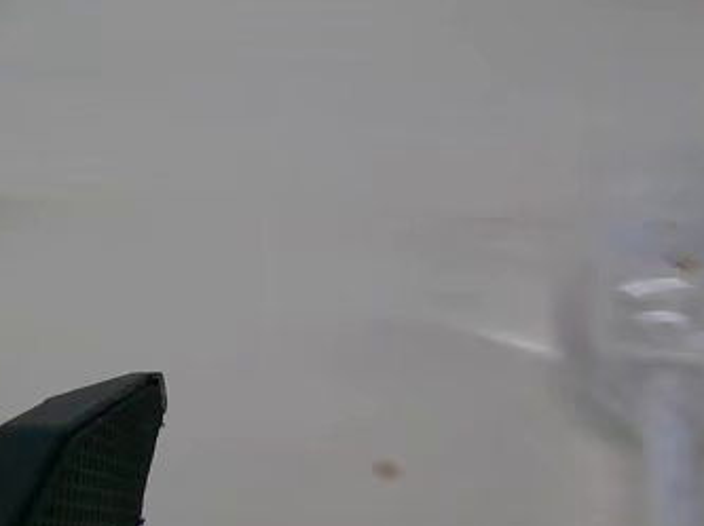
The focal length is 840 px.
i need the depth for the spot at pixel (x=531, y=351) 11.7 inches
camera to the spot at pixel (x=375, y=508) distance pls 9.7 inches
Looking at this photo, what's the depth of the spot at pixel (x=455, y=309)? 12.6 inches
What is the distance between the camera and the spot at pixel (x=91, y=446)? 3.1 inches
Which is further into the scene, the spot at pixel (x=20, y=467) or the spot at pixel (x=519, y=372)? the spot at pixel (x=519, y=372)
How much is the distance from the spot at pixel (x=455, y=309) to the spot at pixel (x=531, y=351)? 1.4 inches
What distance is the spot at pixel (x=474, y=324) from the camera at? 12.3 inches
